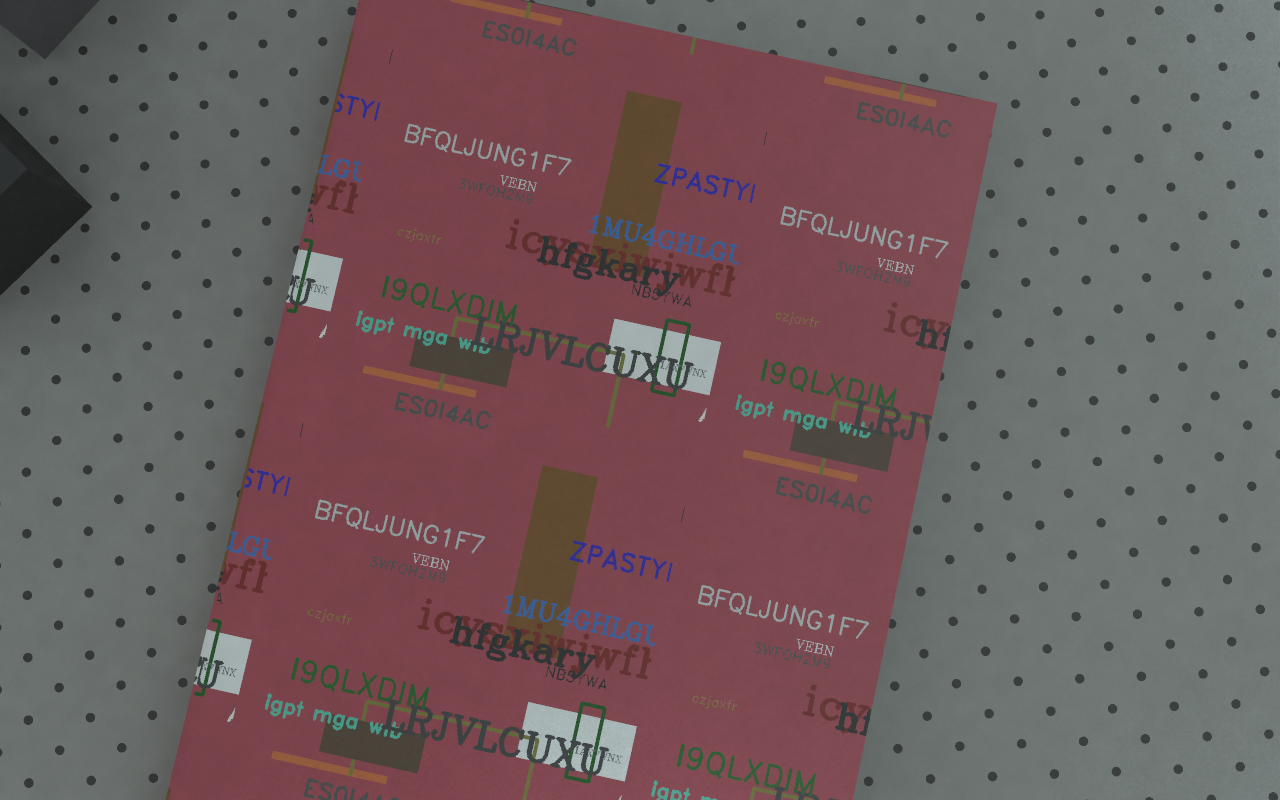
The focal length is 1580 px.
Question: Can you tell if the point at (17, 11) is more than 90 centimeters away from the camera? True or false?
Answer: false

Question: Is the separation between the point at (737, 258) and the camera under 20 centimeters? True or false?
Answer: false

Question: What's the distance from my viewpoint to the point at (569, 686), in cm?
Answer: approx. 38.8 centimeters

